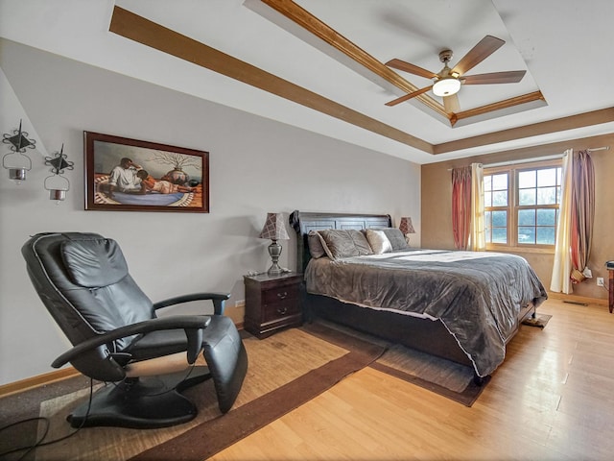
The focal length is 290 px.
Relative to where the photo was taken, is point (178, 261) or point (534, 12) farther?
point (178, 261)

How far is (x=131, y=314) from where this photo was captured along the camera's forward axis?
193 cm

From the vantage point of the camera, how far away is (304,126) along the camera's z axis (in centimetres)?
368

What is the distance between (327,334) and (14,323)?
97.2 inches

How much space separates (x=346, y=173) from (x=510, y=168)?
2.81 m

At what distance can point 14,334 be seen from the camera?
6.53 ft

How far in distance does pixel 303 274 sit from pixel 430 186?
3.69 m

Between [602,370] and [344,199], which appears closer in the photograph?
[602,370]

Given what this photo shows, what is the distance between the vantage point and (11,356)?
6.48 feet

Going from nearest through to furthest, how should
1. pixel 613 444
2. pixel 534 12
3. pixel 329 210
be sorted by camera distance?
pixel 613 444, pixel 534 12, pixel 329 210

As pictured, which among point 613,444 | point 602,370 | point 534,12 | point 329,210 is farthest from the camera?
point 329,210

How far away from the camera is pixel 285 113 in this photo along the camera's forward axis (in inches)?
129

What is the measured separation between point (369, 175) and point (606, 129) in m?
3.03

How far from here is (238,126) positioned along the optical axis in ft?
10.3

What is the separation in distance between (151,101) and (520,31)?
114 inches

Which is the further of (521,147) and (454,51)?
(521,147)

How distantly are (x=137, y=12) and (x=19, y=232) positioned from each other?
1.71 m

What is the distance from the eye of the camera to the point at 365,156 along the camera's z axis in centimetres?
468

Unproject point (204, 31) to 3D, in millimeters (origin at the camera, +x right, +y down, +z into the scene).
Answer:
(-747, -1456, 2127)

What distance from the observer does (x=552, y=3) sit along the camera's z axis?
68.9 inches

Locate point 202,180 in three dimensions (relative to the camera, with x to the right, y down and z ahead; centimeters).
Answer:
(-102, -49, 284)

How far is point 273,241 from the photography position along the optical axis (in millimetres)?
3209

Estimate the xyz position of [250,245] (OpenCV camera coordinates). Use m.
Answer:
(-0.63, 0.17, 3.25)
